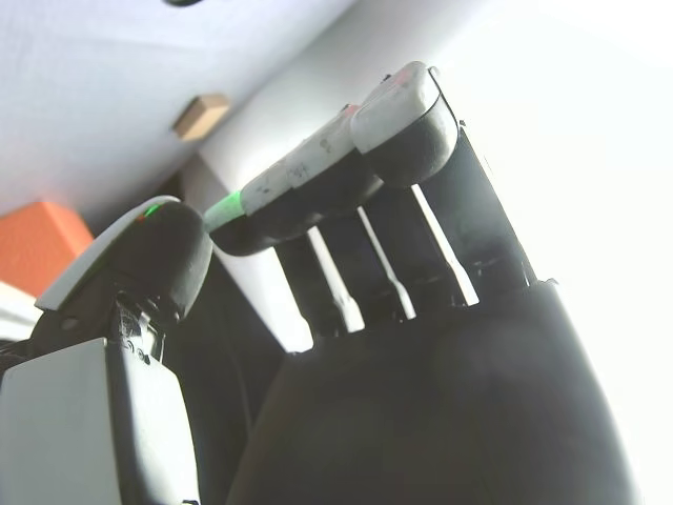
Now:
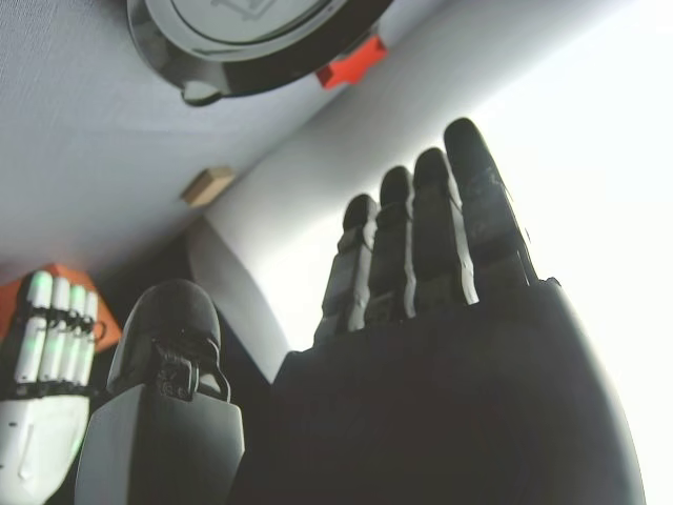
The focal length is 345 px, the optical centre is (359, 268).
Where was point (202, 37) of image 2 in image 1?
out of view
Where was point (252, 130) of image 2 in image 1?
[249, 49]
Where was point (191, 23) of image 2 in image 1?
out of view
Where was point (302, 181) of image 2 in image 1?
[304, 114]
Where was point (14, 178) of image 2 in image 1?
out of view
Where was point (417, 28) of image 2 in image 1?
out of view
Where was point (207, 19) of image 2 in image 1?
out of view
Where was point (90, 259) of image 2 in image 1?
[80, 196]
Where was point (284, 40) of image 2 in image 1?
out of view
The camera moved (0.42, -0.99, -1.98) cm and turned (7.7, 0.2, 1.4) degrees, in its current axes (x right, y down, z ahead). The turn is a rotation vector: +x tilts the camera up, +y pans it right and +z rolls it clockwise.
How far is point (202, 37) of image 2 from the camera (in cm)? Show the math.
Same point in image 1: out of view, so can't triangulate
Estimated depth: about 18.6 cm
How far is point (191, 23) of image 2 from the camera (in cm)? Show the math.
Same point in image 1: out of view, so can't triangulate
Estimated depth: about 17.5 cm
